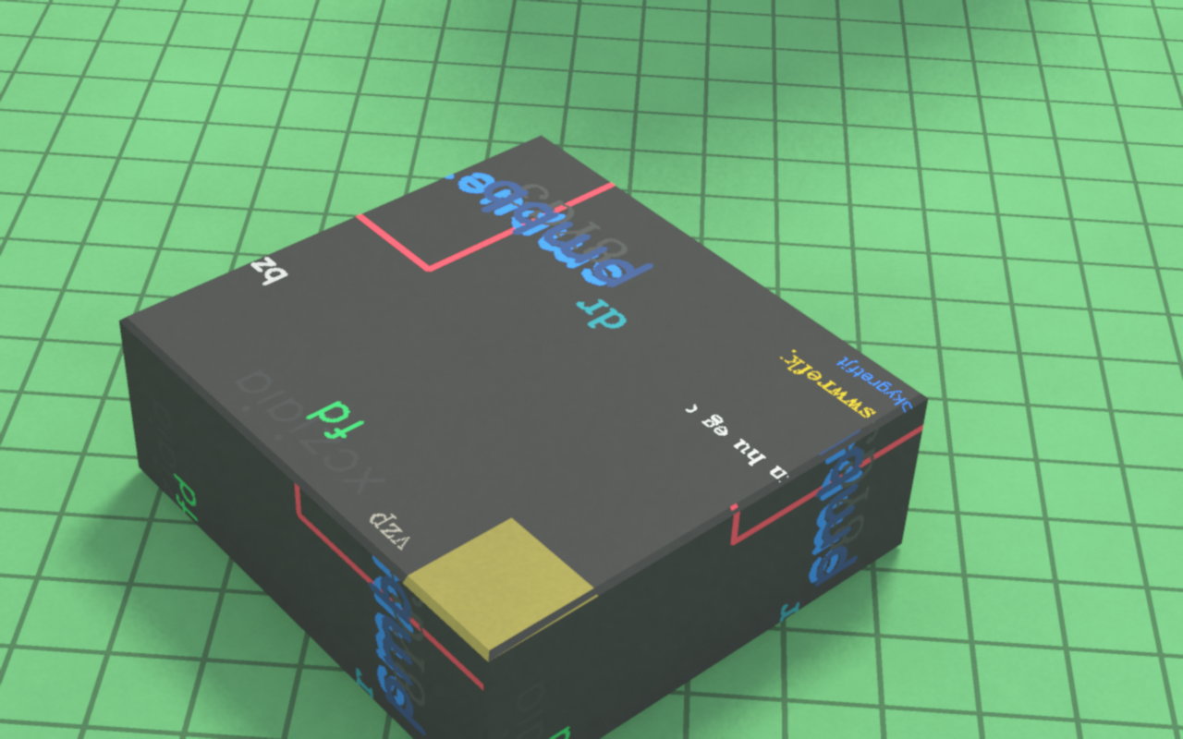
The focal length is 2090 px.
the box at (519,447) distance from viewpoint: 279 mm
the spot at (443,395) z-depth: 287 mm
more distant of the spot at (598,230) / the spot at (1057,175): the spot at (1057,175)
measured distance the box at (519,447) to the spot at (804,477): 38 mm
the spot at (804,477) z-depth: 279 mm
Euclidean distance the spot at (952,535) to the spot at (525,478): 74 mm
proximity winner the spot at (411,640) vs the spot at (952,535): the spot at (411,640)
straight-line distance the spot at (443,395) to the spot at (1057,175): 152 mm
